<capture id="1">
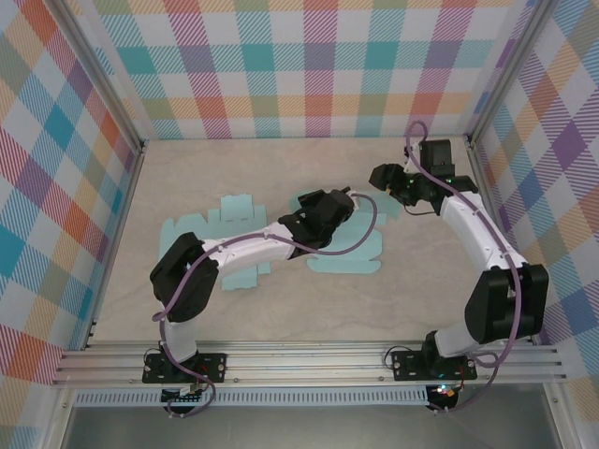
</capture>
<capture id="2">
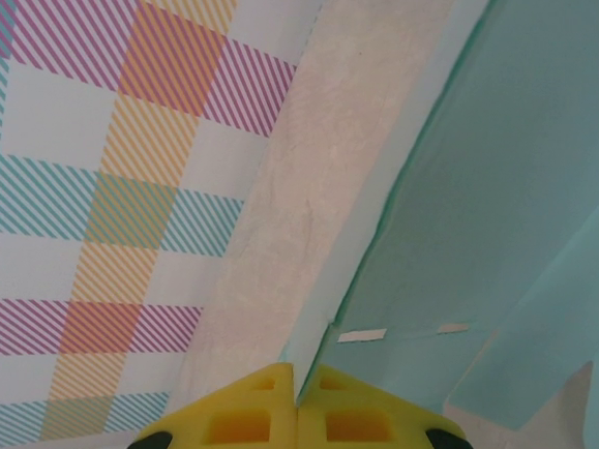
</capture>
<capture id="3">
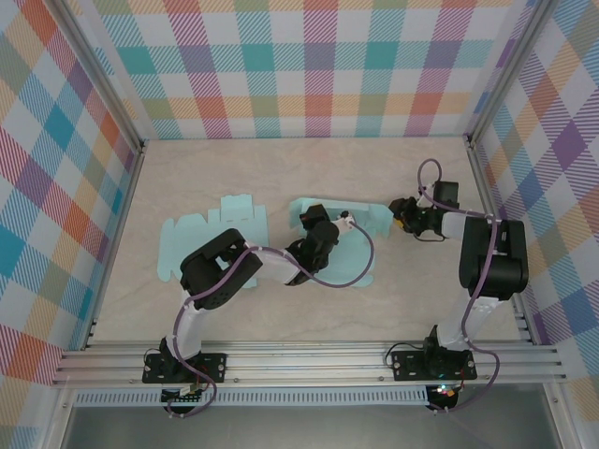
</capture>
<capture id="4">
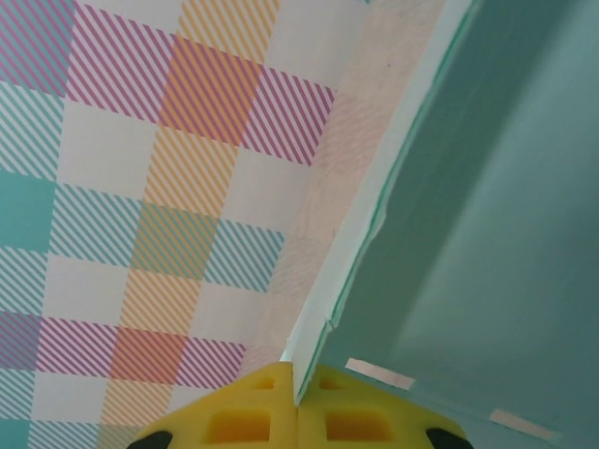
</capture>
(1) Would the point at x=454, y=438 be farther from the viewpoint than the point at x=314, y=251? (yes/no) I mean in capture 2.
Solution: No
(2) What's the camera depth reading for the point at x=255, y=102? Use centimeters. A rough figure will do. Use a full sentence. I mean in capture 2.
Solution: In camera coordinates, the point at x=255, y=102 has a depth of 46 cm.
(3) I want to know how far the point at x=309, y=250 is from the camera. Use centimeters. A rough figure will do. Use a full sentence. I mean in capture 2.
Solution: Along the camera's viewing axis, the point at x=309, y=250 is 38 cm out.
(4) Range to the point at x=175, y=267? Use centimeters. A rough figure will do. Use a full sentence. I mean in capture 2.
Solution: The picture puts the point at x=175, y=267 at a depth of 53 cm.
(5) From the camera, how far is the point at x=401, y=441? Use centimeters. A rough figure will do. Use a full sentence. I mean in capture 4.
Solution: The picture puts the point at x=401, y=441 at a depth of 6 cm.
